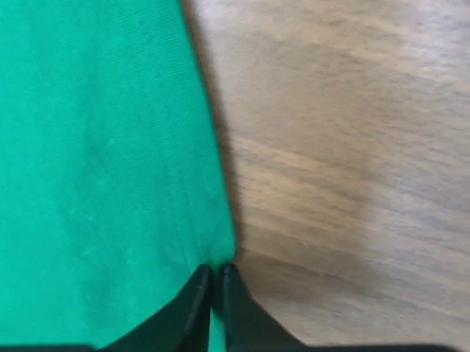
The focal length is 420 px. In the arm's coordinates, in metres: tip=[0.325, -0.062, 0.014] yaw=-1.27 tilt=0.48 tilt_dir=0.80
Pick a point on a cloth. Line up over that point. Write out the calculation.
Cloth: at (58, 199)
Spot straight below the gripper: (216, 272)
Gap right in the image ≈ -0.057 m
Gap up in the image ≈ 0.025 m
Image right, in the arm's axes = (cos(yaw), sin(yaw)) = (cos(-1.27), sin(-1.27)) = (0.296, -0.955)
Image up, in the arm's axes = (-sin(yaw), cos(yaw)) = (0.955, 0.296)
Move = gap right * image right + gap up * image up = -0.057 * (0.296, -0.955) + 0.025 * (0.955, 0.296) = (0.007, 0.062) m
Goal = tip + move = (0.325, -0.062) + (0.007, 0.062) = (0.332, 0.000) m
Length of the move = sqrt(0.007^2 + 0.062^2) = 0.062 m
Already lined up (within 0.02 m)? 0.062 >= 0.02, so no
